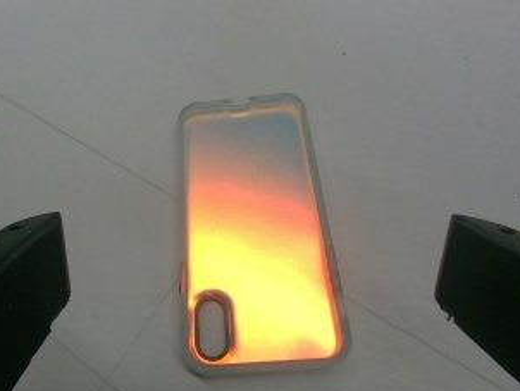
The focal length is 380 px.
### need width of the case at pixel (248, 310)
7.3 centimeters

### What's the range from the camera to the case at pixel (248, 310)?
17.9 centimeters

